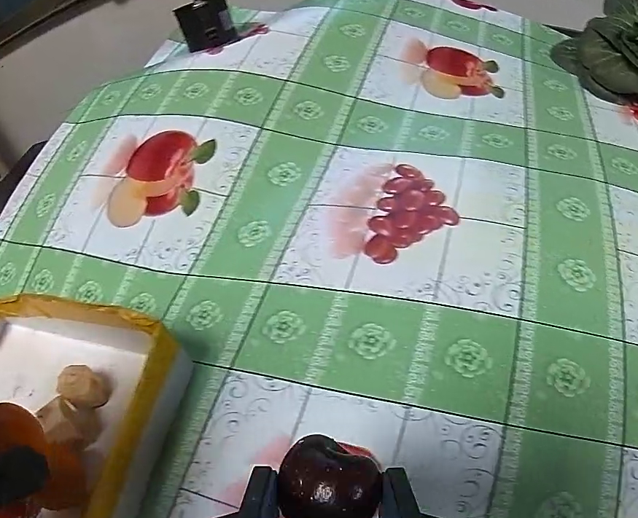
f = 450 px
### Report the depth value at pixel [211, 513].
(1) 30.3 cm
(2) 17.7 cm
(2) 17.7 cm

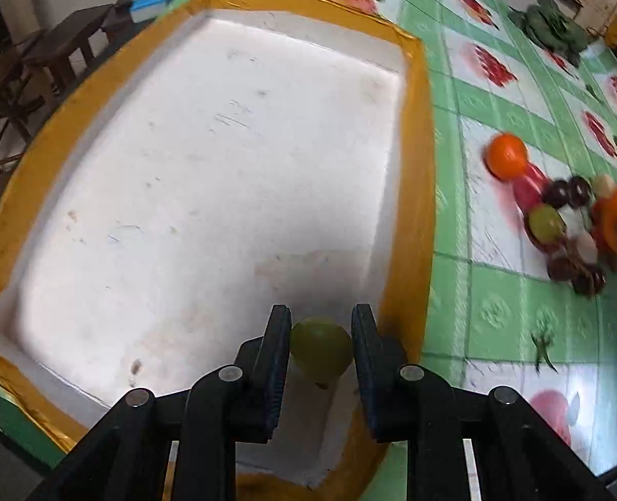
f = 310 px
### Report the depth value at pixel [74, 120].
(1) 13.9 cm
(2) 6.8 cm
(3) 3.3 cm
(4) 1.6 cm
(1) 13.9 cm

